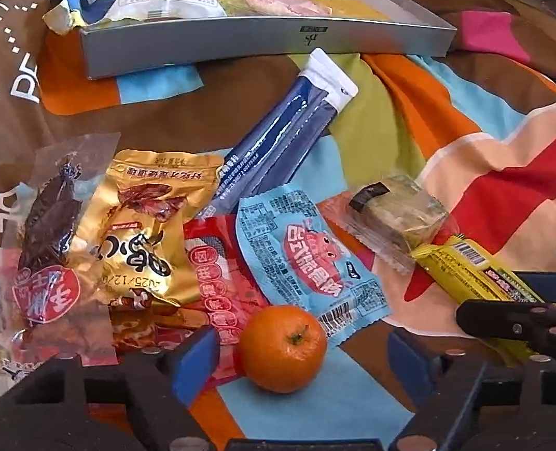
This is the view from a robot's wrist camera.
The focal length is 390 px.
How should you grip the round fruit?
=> Gently, without squeezing it.
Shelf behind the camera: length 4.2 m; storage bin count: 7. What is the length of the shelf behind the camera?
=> The shelf behind the camera is 4.2 m long.
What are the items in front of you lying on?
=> A colourful patterned cloth.
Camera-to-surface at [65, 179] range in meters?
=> 0.17 m.
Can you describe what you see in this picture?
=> Several wrapped snacks and a small orange citrus fruit lie on a colourful patterned cloth, with a shallow grey box behind them and black gripper parts in the foreground.
